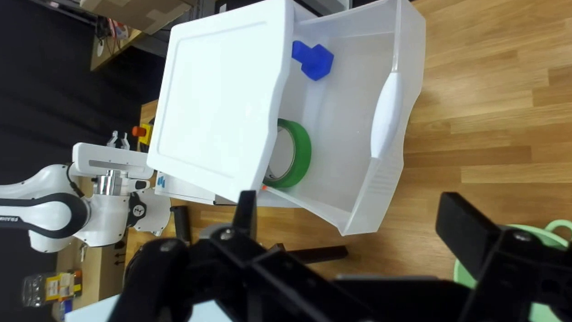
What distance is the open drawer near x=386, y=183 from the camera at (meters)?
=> 0.371 m from the camera.
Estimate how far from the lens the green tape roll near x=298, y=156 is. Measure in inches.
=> Somewhere near 18.7 in.
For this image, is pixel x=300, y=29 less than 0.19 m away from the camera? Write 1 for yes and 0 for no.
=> 0
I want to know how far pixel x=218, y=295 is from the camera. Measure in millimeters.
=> Somewhere near 116 mm.
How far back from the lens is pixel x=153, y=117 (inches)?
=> It's 56.5 in away.
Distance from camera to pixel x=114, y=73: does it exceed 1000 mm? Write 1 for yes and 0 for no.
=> 1
